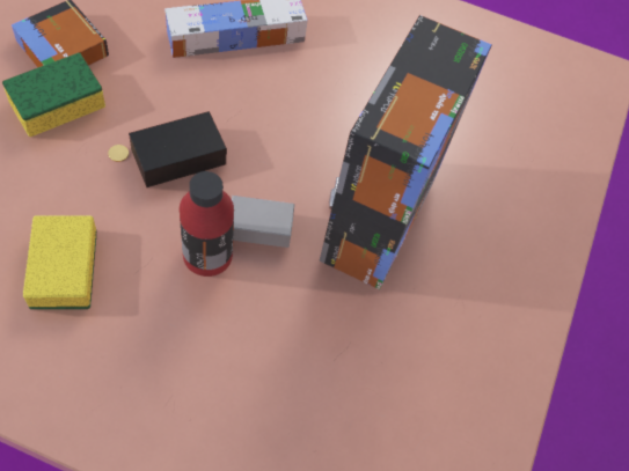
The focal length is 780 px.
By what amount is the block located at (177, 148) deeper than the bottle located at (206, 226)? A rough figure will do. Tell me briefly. About 12 cm.
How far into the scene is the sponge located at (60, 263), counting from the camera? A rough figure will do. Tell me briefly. Roughly 74 cm.
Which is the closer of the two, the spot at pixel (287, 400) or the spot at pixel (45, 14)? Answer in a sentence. The closer one is the spot at pixel (287, 400).
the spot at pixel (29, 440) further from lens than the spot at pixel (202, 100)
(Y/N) N
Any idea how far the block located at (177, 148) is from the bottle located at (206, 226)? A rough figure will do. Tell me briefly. Just about 15 cm.
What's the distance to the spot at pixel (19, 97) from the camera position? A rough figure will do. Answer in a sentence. I'd estimate 83 cm.
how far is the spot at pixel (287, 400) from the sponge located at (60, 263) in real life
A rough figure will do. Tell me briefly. Just about 25 cm.
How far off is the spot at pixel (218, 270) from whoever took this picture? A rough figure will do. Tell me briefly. 78 cm.
